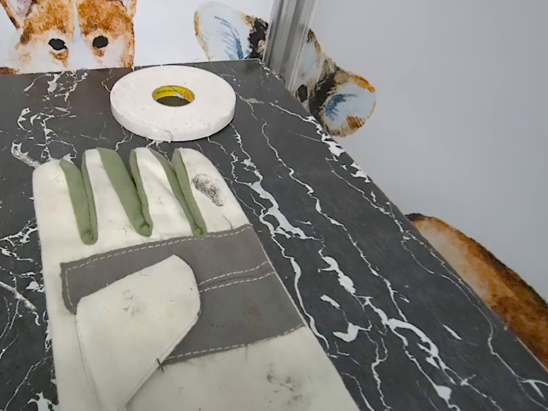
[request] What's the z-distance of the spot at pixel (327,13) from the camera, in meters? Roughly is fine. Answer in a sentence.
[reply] The estimated depth of the spot at pixel (327,13) from the camera is 0.45 m.
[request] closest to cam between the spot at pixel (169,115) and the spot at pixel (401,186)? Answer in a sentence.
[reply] Comparing the spot at pixel (169,115) and the spot at pixel (401,186), the smaller distance from the camera belongs to the spot at pixel (169,115).
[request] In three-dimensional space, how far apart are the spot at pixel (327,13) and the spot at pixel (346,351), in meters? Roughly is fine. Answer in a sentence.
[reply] Between the spot at pixel (327,13) and the spot at pixel (346,351), the distance is 0.36 m.
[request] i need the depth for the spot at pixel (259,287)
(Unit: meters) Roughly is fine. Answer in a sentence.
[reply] The camera is separated from the spot at pixel (259,287) by 0.22 m.
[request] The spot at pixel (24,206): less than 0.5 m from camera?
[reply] yep
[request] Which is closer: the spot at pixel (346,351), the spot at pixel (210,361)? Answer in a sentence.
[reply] Out of the spot at pixel (346,351) and the spot at pixel (210,361), closest to the camera is the spot at pixel (210,361).
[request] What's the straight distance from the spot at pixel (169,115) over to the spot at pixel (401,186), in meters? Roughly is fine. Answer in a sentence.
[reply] A straight line from the spot at pixel (169,115) to the spot at pixel (401,186) would be 0.22 m long.
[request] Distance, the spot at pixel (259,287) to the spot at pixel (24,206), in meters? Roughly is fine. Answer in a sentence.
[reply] The spot at pixel (259,287) and the spot at pixel (24,206) are 0.17 m apart.
